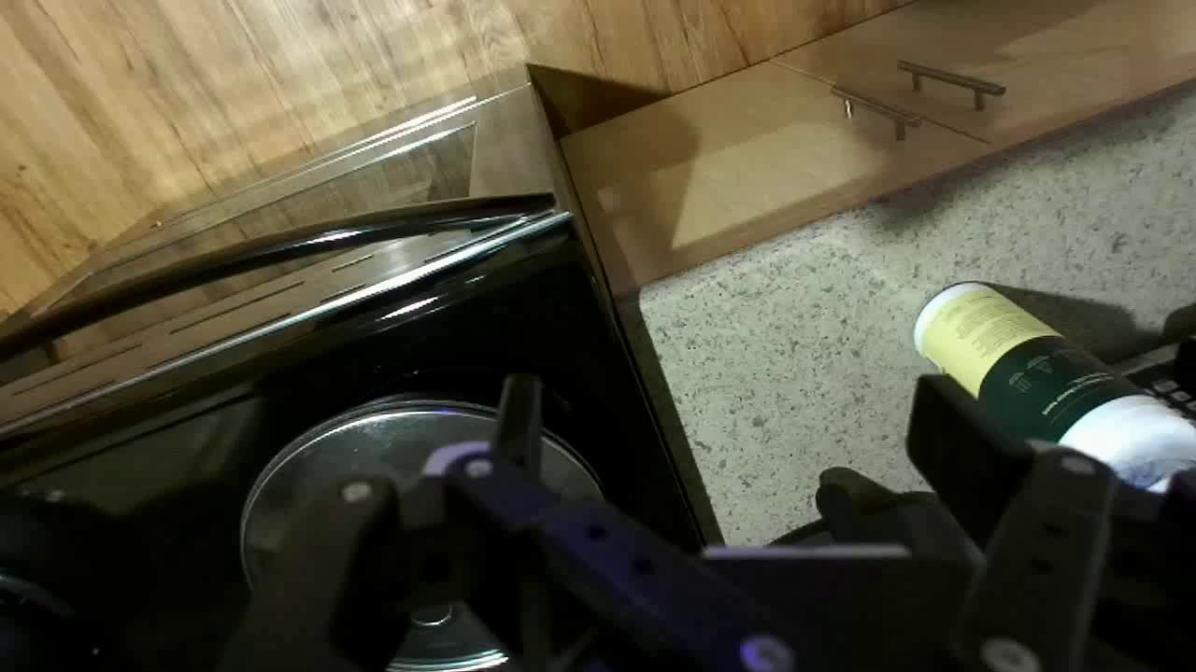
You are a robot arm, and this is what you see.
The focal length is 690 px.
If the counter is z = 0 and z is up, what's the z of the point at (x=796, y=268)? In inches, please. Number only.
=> 0.0
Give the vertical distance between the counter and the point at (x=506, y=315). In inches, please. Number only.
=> 1.7
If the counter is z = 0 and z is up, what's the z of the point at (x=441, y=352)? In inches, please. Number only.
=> 1.7
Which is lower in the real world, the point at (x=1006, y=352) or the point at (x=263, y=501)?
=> point at (x=1006, y=352)
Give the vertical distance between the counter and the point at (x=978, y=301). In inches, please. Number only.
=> 1.4
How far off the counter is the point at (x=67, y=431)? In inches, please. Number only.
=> 1.0
